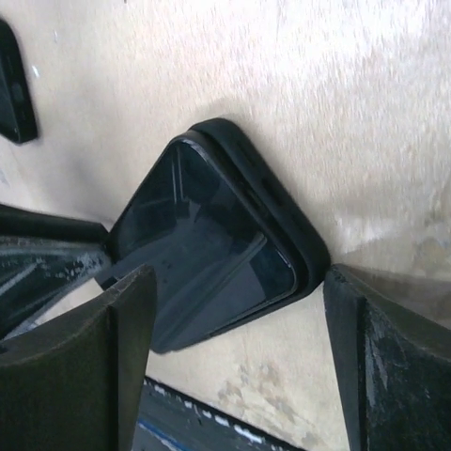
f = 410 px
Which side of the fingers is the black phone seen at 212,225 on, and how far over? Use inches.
0.4 inches to the left
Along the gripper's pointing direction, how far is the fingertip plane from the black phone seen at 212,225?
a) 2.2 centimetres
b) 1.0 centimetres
a)
